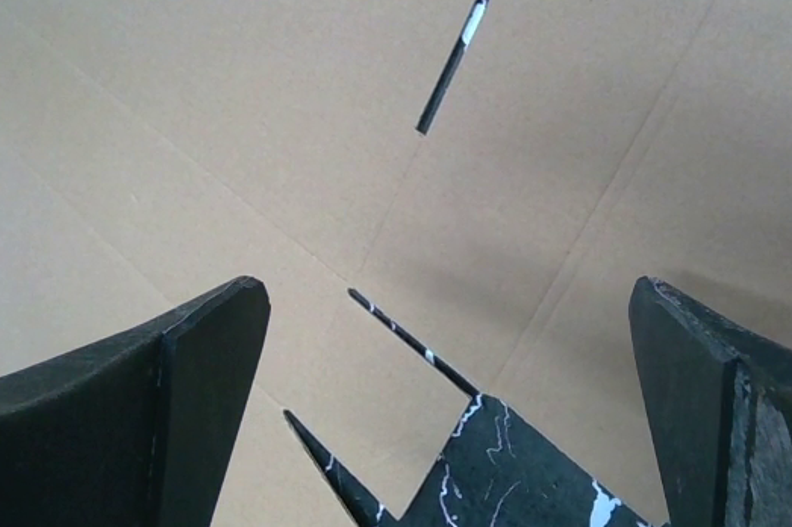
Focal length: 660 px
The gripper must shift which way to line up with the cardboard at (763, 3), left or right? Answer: right
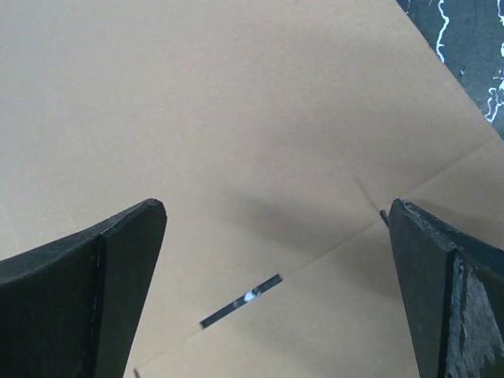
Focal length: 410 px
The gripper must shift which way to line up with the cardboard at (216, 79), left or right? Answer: left
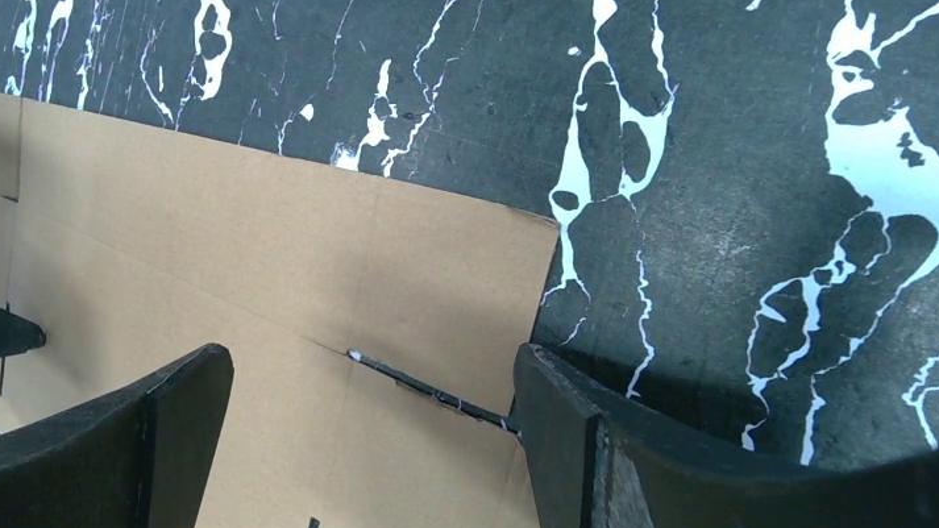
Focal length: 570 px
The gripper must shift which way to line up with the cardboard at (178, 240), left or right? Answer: left
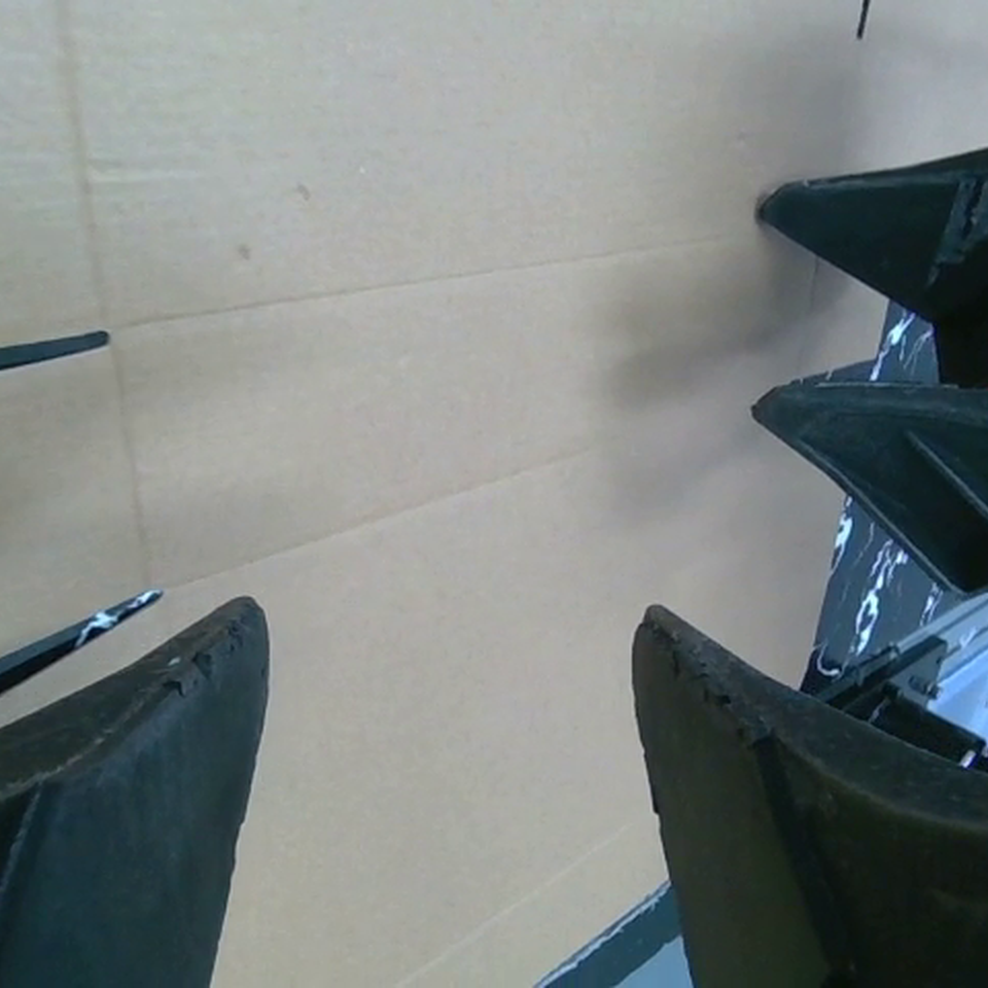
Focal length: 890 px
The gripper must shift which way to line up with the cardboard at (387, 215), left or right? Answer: left
